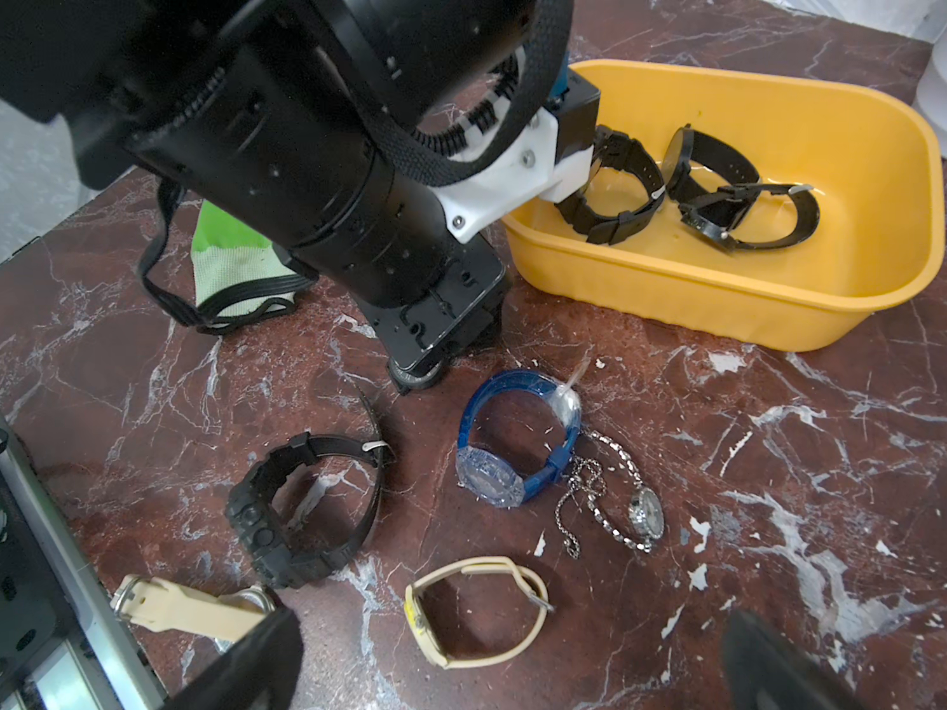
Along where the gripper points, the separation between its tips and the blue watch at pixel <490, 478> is 0.116 meters.
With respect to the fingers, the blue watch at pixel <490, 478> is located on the left.
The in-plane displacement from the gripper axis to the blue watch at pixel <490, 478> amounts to 0.011 meters left and 0.052 meters down.
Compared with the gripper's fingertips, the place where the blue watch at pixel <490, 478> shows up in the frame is higher.
